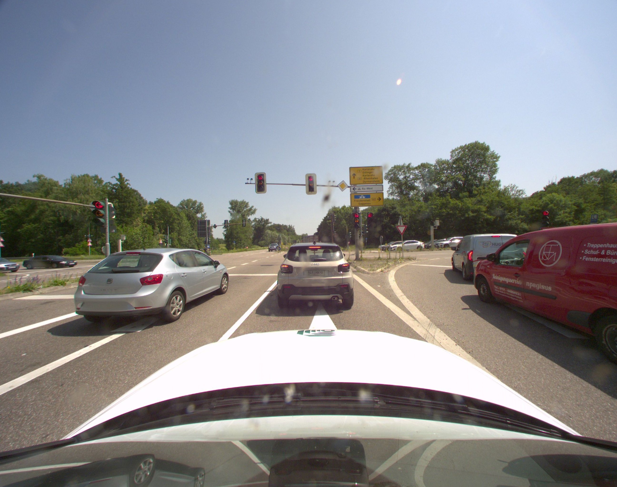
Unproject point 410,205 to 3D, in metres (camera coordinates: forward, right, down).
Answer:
(57.93, 24.51, -9.09)

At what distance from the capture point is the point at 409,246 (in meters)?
30.3

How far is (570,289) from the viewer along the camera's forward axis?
134 inches

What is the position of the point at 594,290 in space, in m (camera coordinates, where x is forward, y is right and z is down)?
(3.05, 3.72, 0.64)

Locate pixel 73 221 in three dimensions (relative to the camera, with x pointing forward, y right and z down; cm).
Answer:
(5757, -5965, -495)

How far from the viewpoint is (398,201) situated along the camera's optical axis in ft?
206

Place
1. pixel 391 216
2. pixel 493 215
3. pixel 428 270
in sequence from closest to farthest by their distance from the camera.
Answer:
pixel 428 270 < pixel 493 215 < pixel 391 216

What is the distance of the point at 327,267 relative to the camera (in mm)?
5077

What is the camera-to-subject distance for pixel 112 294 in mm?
4053

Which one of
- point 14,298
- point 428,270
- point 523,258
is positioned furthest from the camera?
point 428,270

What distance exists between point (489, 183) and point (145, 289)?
69797 millimetres

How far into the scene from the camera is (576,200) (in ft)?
159

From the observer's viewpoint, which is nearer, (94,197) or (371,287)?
(371,287)

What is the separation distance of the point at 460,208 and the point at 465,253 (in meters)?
45.1

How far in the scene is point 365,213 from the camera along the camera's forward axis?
78.8 m

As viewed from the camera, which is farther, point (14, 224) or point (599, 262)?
point (14, 224)

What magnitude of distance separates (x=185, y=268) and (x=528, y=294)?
22.6 ft

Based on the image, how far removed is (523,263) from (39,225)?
91.1 metres

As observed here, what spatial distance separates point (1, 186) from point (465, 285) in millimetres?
133891

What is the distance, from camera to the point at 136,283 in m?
4.13

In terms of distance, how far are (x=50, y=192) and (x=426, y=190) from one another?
4227 inches

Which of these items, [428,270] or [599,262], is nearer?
[599,262]

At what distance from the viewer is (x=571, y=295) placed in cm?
335
